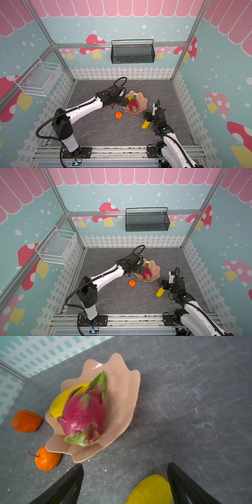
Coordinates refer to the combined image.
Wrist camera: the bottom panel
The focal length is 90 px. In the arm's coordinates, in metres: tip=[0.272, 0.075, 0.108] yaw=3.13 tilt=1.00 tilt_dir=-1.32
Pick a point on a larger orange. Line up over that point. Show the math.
Larger orange: at (26, 421)
Going straight down, the gripper lands at: (144, 469)
Offset right in the image: about -0.381 m
Offset up in the image: about 0.137 m
Image right, in the arm's axes = (cos(yaw), sin(yaw)) = (cos(3.13), sin(3.13)) = (-1.000, 0.012)
Image up, in the arm's axes = (-sin(yaw), cos(yaw)) = (-0.012, -1.000)
Move = offset right * image right + offset up * image up = -0.381 * (-1.000, 0.012) + 0.137 * (-0.012, -1.000) = (0.379, -0.142) m
New position = tip + move = (0.272, 0.075) + (0.379, -0.142) = (0.651, -0.067) m
Distance to move = sqrt(0.379^2 + (-0.142)^2) = 0.405 m
Already lined up (within 0.02 m)? 0.405 >= 0.02, so no
